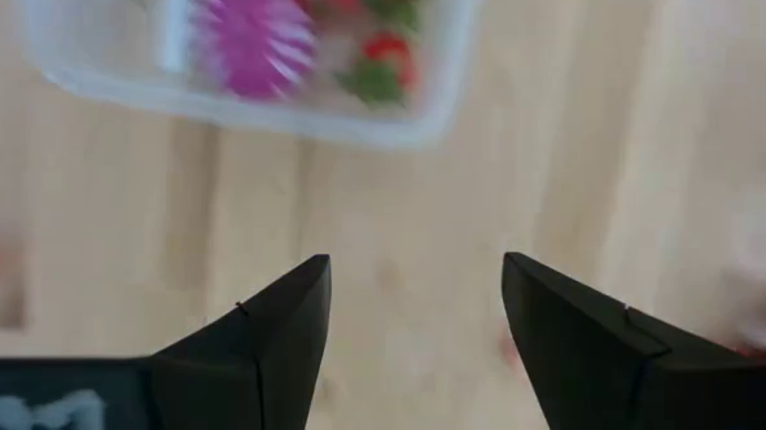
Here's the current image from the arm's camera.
To center on the tupperware at column 75, row 79, the arm must translate left.
In this image, the depth of the tupperware at column 75, row 79 is roughly 20.5 cm.
